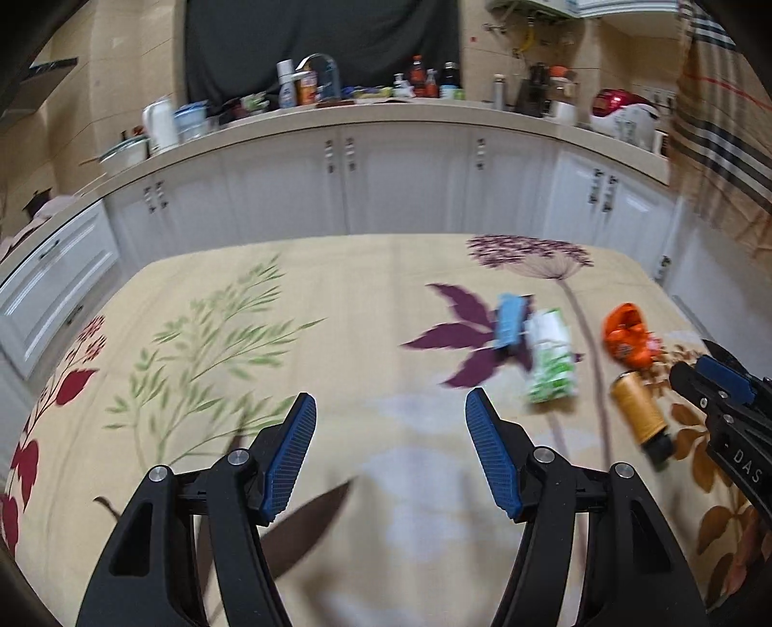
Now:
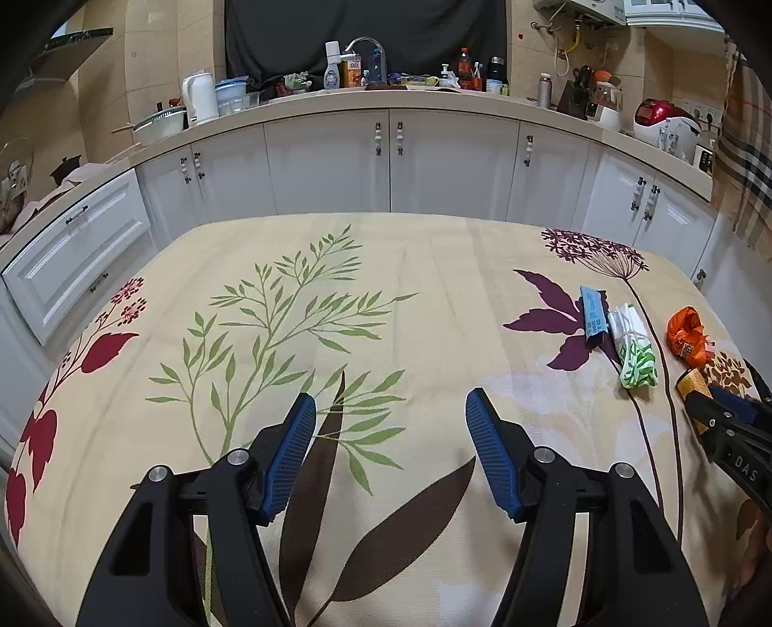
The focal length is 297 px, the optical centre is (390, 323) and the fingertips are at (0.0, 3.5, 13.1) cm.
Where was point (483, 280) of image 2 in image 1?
[393, 299]
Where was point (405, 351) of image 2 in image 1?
[302, 376]
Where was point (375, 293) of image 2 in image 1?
[286, 322]
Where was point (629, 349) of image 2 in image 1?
[541, 360]
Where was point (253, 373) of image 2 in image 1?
[180, 401]
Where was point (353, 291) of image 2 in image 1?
[268, 320]
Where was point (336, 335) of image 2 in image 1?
[246, 365]
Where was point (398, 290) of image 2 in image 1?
[307, 317]
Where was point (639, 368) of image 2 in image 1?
[551, 380]
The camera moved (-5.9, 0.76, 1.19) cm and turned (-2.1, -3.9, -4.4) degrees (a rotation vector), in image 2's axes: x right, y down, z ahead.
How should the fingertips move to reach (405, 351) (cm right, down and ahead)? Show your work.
Same point in image 1: (302, 376)
Lens distortion: small
Without the rotation = (302, 376) rotated by (2.1, 3.9, 4.4) degrees = (321, 358)
Parallax in x = 321 − 405 = -84 px
Pixels from centre = 321 − 390 = -69 px
Depth = (focal length × move right − pixels from centre × move ahead) ÷ parallax = (297 × (-5.9) − (-69) × 1.19) ÷ (-84) = (-1752.3 − (-82.11)) ÷ (-84) = -1670.19 ÷ (-84) = 19.9 cm
Right of the camera = (x − centre x) × depth ÷ focal length = (405 − 390) × 19.9 ÷ 297 = 1.0 cm
Down from the camera = (y − centre y) × depth ÷ focal length = (351 − 323) × 19.9 ÷ 297 = 1.9 cm
Offset = (right, down, depth) − fingertips = (1.0, 1.9, 19.9) − (0.0, 3.5, 13.1) = (1.0, -1.6, 6.8) cm
Between the fingers? no
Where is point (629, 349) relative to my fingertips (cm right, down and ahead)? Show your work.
Same point in image 1: (541, 360)
Lens distortion: too large to triangulate
Depth by eye ≈ 15.8 cm
Right of the camera ≈ 16.9 cm
Down from the camera ≈ 1.8 cm
Offset = (right, down, depth) − fingertips = (16.9, 1.8, 15.8) − (0.0, 3.5, 13.1) = (16.9, -1.7, 2.7) cm
Between the fingers? no
